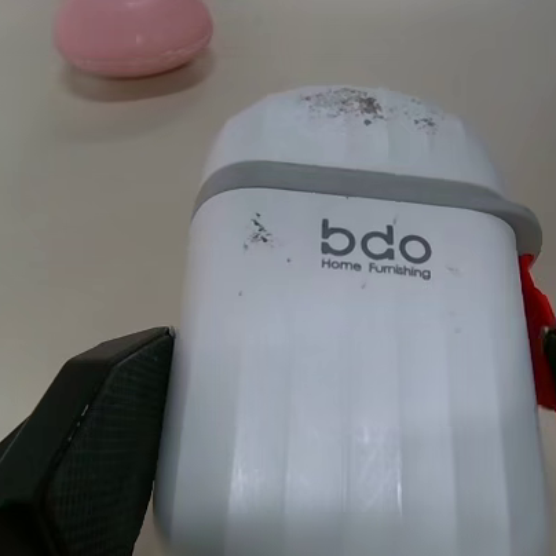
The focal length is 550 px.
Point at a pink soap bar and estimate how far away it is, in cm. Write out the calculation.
Pixel: (114, 30)
Edges: (55, 31), (212, 31)
Span in the image = 212 - 55 = 157 px
Actual span ~ 5.6 cm
Distance from the camera = focal length * actual span / span in the image = 550 * 5.6 / 157 = 19.6 cm
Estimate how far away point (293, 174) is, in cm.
9.5
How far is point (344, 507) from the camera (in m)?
0.072
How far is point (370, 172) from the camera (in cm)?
9.5
